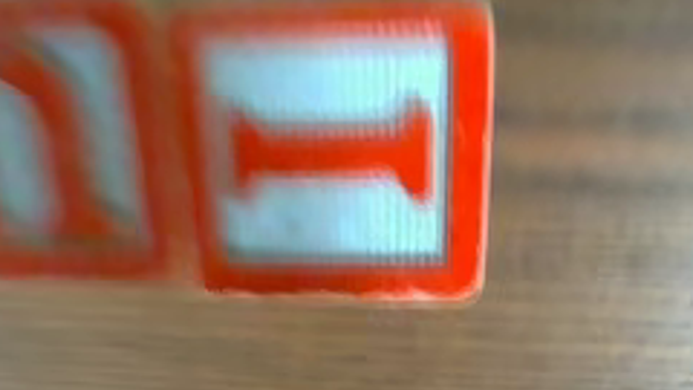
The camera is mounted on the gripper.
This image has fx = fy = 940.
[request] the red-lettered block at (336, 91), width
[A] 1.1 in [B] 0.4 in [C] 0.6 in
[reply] A
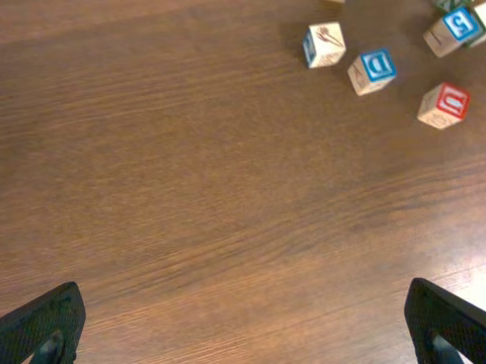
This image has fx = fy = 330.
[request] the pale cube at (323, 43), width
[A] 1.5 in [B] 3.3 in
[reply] A
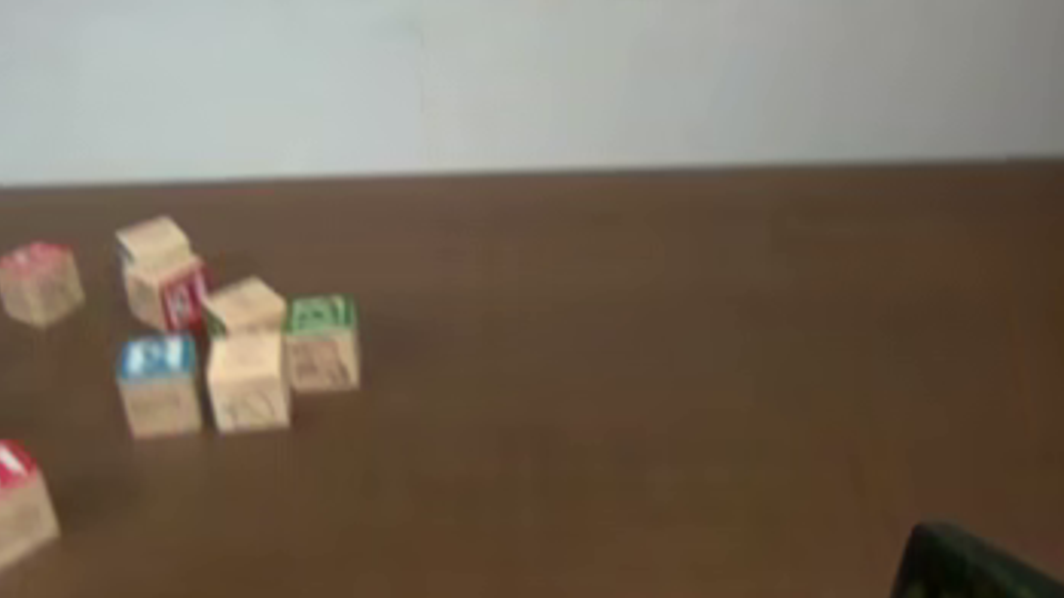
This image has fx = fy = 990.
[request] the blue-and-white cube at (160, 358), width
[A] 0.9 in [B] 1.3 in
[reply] B
